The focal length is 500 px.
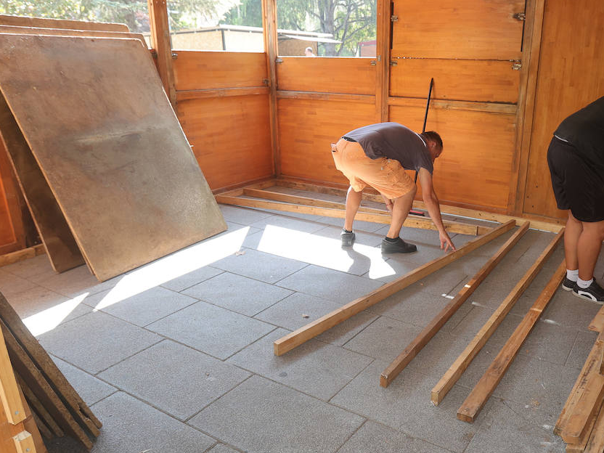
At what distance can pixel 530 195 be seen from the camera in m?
4.68

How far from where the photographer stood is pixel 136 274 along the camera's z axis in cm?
384

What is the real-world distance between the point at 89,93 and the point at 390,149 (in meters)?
2.37

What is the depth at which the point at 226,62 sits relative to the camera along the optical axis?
5.71m

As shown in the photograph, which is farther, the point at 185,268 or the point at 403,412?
the point at 185,268

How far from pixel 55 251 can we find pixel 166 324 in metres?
1.37

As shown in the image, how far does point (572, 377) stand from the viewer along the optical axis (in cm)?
238

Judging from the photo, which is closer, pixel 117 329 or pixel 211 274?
pixel 117 329

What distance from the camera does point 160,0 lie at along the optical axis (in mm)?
4894

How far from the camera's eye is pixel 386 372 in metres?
2.41

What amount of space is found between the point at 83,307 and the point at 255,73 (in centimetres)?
374

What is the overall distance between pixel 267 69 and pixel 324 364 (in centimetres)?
456

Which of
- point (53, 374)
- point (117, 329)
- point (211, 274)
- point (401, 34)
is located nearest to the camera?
point (53, 374)

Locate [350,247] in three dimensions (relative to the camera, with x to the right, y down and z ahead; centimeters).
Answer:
(43, 18, 428)

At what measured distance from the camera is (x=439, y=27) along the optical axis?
481 centimetres

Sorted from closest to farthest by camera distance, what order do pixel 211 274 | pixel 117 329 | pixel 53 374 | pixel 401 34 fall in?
pixel 53 374, pixel 117 329, pixel 211 274, pixel 401 34

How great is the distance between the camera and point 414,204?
5303 millimetres

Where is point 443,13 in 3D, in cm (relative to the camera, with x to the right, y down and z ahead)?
(140, -209, 475)

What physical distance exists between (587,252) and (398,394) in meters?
1.72

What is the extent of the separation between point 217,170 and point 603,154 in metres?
4.14

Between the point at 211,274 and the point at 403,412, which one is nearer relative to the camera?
the point at 403,412

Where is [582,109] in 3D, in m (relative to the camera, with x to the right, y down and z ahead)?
(1.79, -0.74, 3.01)

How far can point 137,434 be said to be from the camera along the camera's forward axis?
2196 mm
